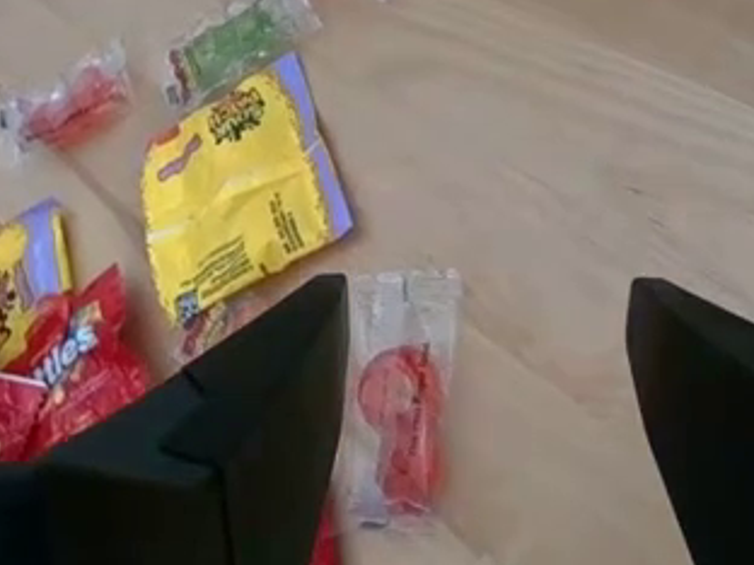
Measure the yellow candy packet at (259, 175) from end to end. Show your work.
True size ~ 7.5 cm
Endpoints: (147, 235), (322, 142)
Size in the image = sqrt((322 - 147)**2 + (235 - 142)**2) = 198 px
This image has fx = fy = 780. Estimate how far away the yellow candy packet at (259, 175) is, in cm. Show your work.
Depth = focal length * true size / size in the image = 780 * 7.5 / 198 = 29.5 cm
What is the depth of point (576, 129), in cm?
23.5
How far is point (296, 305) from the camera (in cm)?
9.3
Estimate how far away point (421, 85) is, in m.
0.269
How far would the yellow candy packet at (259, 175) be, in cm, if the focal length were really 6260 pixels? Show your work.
Depth = focal length * true size / size in the image = 6260 * 7.5 / 198 = 237.1 cm
